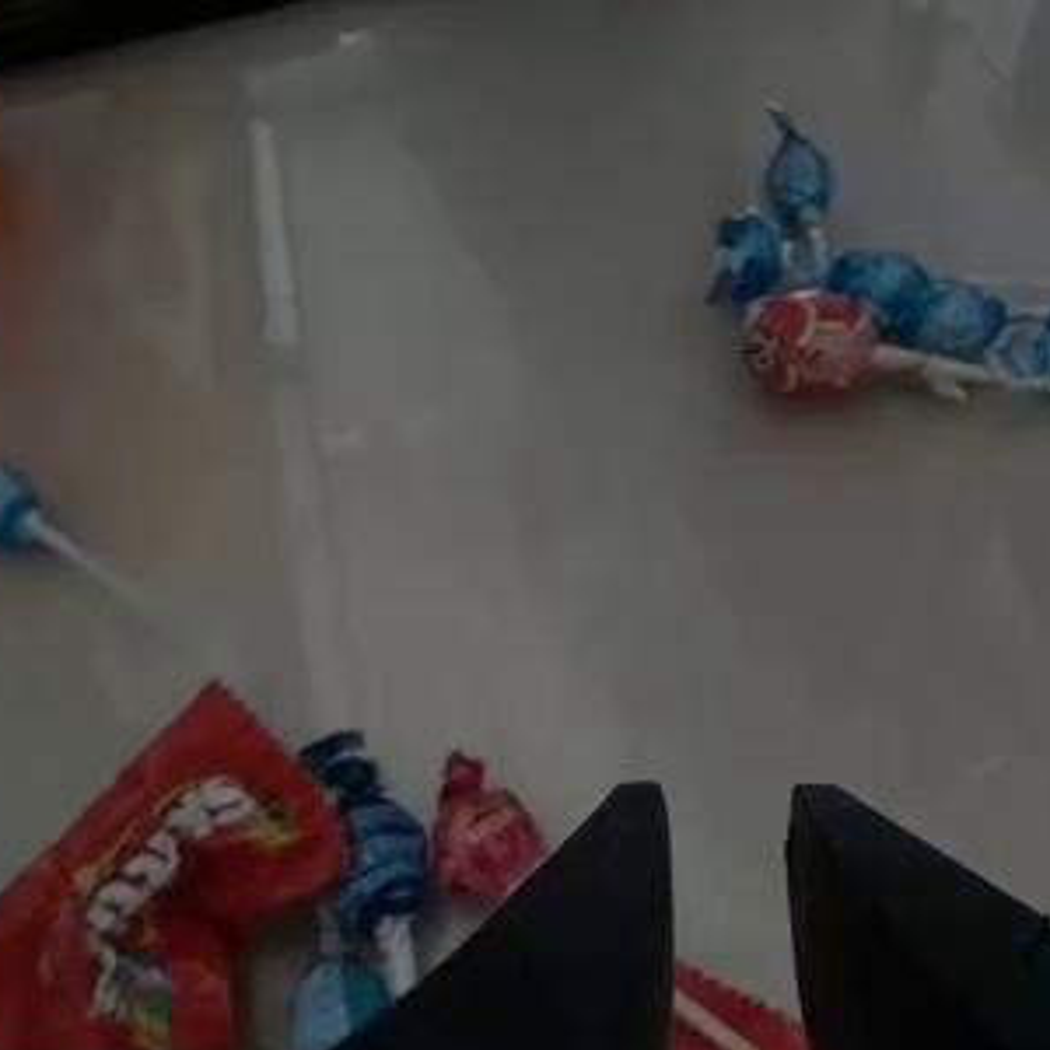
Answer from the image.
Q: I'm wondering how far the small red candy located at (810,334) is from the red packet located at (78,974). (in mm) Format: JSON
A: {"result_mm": 207}
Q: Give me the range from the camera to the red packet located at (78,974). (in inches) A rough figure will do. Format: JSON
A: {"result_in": 8}
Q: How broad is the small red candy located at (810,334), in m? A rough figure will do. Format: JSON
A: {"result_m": 0.03}
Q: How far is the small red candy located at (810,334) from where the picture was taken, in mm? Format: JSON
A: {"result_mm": 273}
